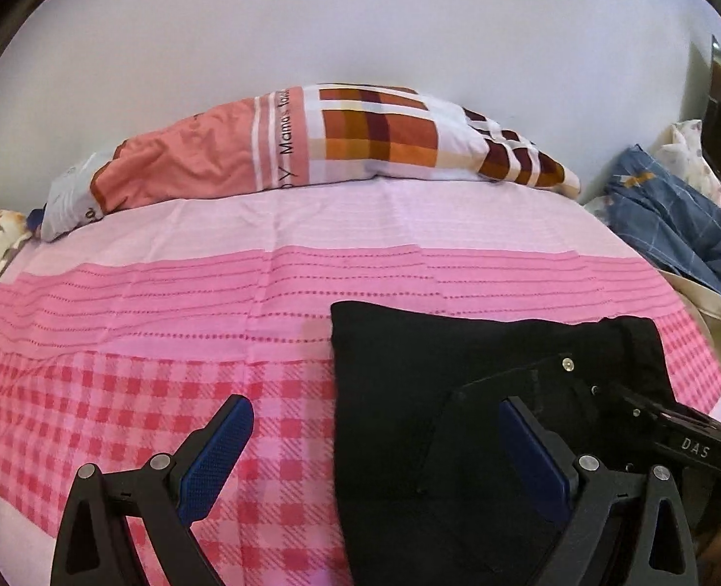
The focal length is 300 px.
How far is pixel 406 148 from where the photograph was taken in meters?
0.402

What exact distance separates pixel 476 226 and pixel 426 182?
13.0 cm

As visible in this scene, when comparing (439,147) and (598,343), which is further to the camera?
(439,147)

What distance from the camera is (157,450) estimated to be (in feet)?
0.456

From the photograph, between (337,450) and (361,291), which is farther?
(361,291)

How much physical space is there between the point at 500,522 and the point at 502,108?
689 millimetres

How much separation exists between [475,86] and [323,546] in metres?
0.699

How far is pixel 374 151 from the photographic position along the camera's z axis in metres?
0.393

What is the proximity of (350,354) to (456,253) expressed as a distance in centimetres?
18.7

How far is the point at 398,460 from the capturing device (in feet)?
0.467

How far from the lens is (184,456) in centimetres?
6.6

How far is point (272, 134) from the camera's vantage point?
0.357 meters

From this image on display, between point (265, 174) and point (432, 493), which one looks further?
point (265, 174)

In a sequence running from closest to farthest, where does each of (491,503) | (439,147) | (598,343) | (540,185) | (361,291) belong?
(491,503)
(598,343)
(361,291)
(439,147)
(540,185)

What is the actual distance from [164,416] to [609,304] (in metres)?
0.451

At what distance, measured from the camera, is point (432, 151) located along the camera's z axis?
1.361 ft

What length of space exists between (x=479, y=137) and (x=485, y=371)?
435 millimetres

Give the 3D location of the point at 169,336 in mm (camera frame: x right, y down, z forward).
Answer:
(-154, 32, 205)

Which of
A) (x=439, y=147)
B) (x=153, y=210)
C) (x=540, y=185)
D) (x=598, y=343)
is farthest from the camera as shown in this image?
(x=540, y=185)

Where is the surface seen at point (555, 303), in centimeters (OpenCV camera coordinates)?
(19.9, 0.8, 26.3)

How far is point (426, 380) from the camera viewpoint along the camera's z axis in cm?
17.1

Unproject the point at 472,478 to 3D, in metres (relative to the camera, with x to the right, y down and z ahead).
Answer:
(0.060, 0.100, 0.133)

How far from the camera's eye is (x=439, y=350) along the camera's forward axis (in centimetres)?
18.2
